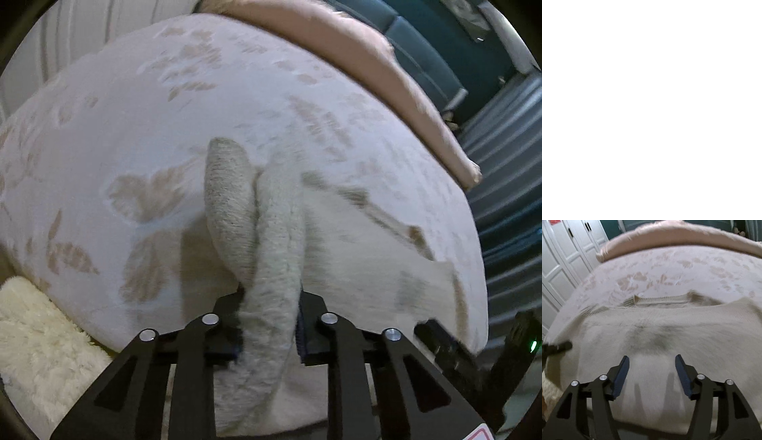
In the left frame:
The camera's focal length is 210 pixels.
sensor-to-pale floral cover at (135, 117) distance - 16.6 centimetres.
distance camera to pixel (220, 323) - 7.5 centimetres.
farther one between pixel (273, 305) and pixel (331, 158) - Pixel (331, 158).
